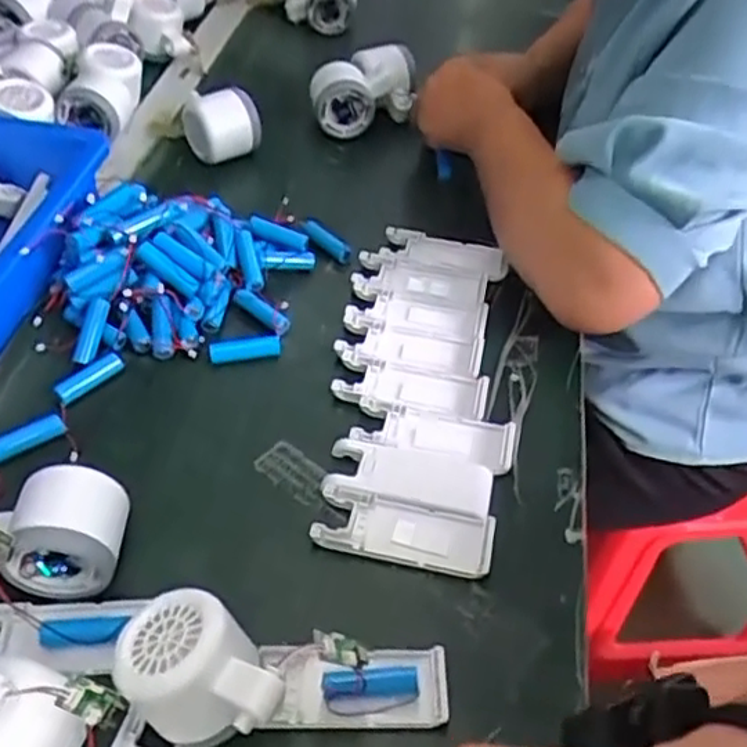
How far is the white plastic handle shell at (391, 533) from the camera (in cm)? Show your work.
Endpoints: (311, 524), (492, 552)
Physical size ≈ 10.8 cm
Apparent size = √((492 − 311)² + (552 − 524)²) = 183 px
Focal length ≈ 800 px
Distance = focal length × physical size / apparent size = 800 × 10.8 / 183 = 47.2 cm
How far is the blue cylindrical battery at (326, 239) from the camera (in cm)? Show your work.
Endpoints: (301, 222), (349, 259)
Physical size ≈ 4.9 cm
Apparent size = √((349 − 301)² + (259 − 222)²) = 61 px
Distance = focal length × physical size / apparent size = 800 × 4.9 / 61 = 64.3 cm
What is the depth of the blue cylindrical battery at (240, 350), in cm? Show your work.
Endpoints: (208, 354), (281, 345)
Physical size ≈ 5.2 cm
Apparent size = √((281 − 208)² + (354 − 345)²) = 74 px
Distance = focal length × physical size / apparent size = 800 × 5.2 / 74 = 56.2 cm
